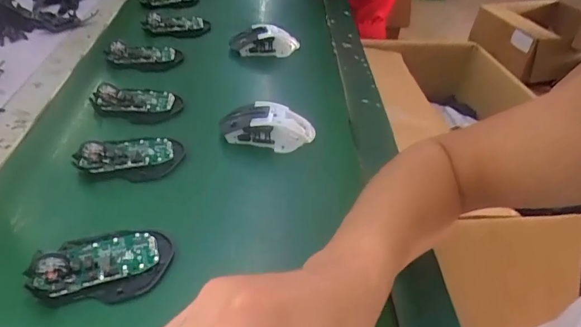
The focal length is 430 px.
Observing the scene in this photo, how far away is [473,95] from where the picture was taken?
104.4cm

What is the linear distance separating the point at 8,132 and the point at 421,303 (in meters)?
0.507

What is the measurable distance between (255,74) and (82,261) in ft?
1.460

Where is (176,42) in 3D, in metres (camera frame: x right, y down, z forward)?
(-0.197, -0.209, 0.742)

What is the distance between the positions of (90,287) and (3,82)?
1.416 ft

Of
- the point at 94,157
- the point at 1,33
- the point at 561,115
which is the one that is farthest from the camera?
the point at 1,33

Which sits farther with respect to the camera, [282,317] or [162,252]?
[162,252]

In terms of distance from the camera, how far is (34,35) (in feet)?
2.399

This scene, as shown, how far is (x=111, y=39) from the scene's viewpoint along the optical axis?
65.2cm

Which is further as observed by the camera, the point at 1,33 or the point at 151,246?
the point at 1,33

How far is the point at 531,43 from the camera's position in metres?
1.616

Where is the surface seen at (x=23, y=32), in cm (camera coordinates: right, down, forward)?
(-45.6, -22.3, 73.1)

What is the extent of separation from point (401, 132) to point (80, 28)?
665 millimetres

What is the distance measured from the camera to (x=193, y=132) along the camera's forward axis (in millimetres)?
583

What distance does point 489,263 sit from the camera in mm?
587

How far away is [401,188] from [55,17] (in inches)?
29.05

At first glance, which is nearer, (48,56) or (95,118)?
(95,118)

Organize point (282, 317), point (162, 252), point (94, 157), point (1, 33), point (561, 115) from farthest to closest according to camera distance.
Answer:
point (1, 33), point (94, 157), point (162, 252), point (561, 115), point (282, 317)

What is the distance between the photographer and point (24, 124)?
538 mm

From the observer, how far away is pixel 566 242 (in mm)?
578

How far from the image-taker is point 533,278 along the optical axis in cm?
58.5

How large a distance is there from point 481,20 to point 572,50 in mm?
358

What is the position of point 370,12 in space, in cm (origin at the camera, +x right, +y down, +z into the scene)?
(20.1, -38.1, 108.5)
